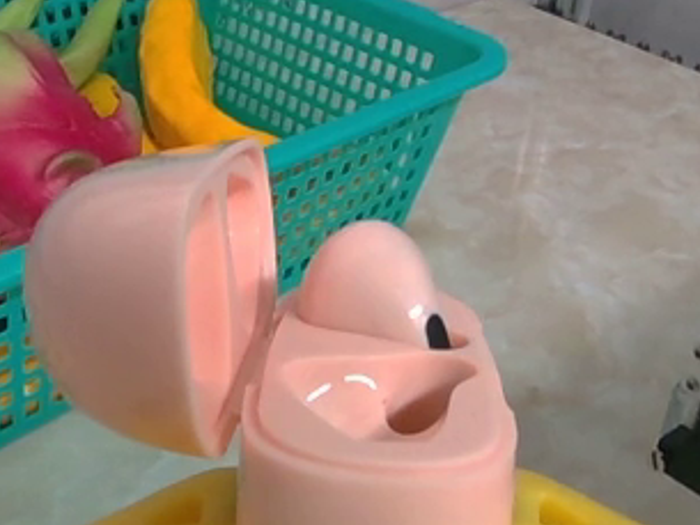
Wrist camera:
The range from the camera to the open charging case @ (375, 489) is 5.8 cm.
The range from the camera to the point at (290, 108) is 52.7 cm.
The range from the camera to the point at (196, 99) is 44.6 cm.
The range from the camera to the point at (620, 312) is 43.7 cm.
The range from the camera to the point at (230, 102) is 55.9 cm.
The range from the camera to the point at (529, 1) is 83.1 cm.
